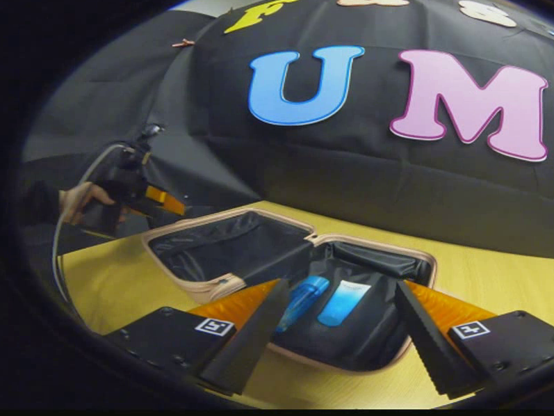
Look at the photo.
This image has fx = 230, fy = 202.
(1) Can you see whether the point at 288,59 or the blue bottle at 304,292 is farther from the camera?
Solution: the point at 288,59
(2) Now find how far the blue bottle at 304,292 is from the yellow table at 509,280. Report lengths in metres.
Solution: around 0.465 meters
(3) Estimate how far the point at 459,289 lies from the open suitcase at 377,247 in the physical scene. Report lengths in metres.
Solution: around 0.200 meters
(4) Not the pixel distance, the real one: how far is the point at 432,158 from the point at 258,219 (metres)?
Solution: around 0.426 meters
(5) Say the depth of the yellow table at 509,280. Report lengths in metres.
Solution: around 0.253 meters
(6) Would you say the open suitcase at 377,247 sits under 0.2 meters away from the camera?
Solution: no
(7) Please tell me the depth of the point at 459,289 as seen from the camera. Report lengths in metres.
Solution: around 0.282 meters
